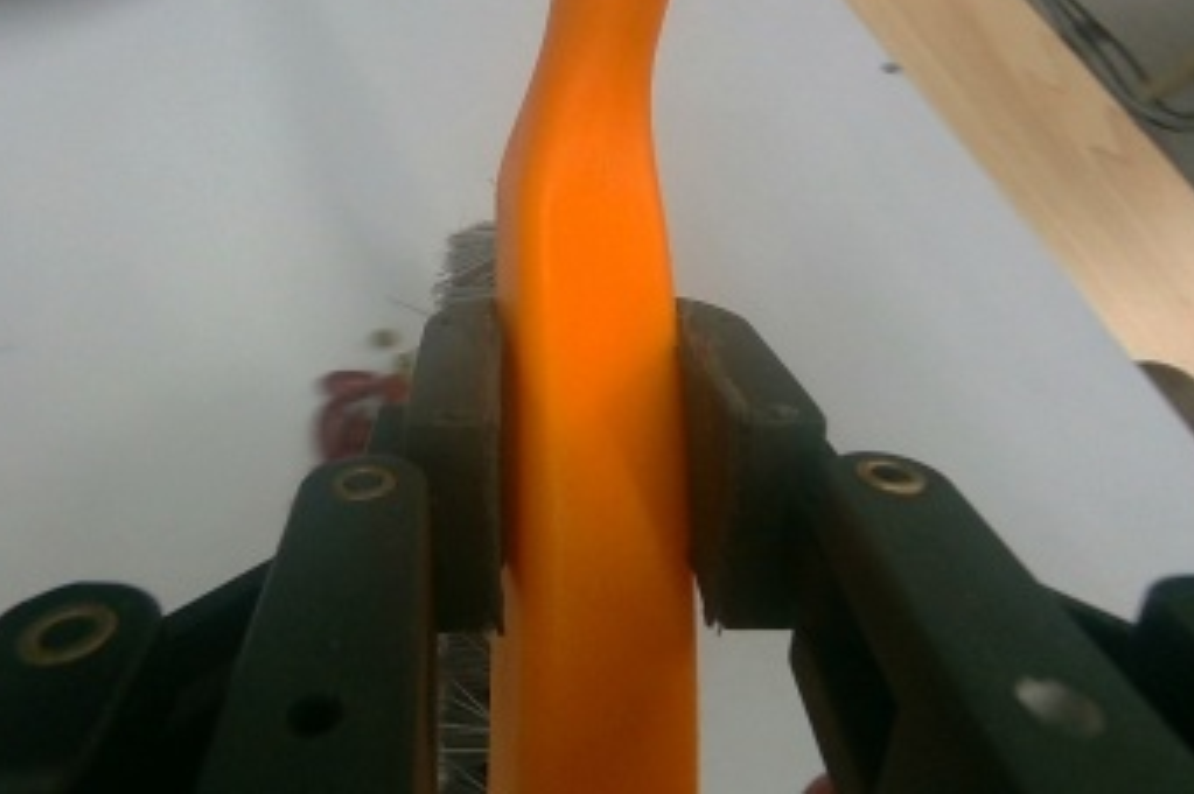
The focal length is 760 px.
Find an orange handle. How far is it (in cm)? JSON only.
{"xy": [593, 648], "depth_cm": 8.3}
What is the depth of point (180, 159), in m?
0.209
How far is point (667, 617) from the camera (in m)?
0.086
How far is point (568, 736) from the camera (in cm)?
8.1
